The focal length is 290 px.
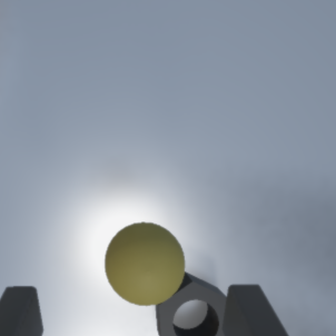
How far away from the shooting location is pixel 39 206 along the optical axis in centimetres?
16.6

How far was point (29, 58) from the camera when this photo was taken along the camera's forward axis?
17.2cm

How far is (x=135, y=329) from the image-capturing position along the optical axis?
0.561 feet

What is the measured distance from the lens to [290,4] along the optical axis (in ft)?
0.669

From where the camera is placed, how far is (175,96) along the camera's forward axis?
0.611 feet

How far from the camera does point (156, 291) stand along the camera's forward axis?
13.5 centimetres

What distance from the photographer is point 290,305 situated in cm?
18.9

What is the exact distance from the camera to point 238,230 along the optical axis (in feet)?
0.613

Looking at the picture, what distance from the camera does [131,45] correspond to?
0.184 meters
